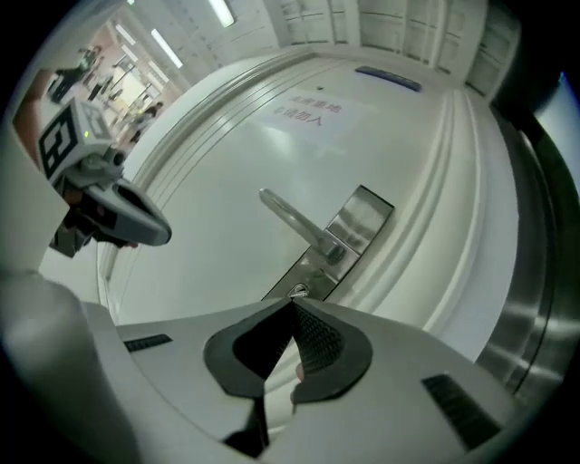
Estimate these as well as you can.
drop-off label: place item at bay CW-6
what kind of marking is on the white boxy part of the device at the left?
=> it has a black and white square marker pattern.
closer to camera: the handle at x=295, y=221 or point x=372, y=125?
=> The handle at x=295, y=221.
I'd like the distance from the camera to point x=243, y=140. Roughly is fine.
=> 32 centimetres.
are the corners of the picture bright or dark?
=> dark
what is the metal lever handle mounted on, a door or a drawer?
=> door
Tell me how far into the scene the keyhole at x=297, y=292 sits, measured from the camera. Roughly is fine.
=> 19 centimetres.
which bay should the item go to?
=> bay CW-6
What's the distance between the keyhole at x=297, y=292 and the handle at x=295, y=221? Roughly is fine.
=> 10 centimetres.
